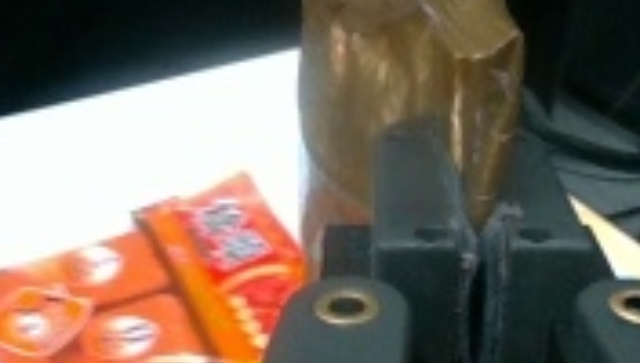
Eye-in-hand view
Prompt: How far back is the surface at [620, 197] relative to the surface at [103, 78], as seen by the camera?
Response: I'd say 259 mm.

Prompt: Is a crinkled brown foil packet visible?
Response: yes

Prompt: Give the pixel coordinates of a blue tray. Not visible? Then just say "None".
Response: None

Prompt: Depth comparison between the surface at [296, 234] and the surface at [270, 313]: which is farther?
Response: That's the surface at [296, 234].

